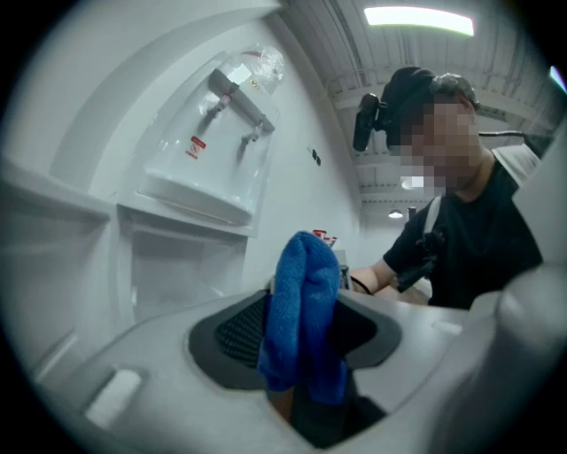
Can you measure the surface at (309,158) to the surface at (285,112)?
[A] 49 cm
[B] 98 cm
A
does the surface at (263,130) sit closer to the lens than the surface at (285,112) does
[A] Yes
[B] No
A
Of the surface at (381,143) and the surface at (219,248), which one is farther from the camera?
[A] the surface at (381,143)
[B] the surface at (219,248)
A
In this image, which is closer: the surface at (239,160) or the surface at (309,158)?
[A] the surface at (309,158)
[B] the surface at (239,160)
B
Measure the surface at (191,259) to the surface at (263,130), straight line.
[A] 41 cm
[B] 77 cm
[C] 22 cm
A
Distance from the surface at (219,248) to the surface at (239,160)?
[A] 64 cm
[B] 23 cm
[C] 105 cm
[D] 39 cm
B
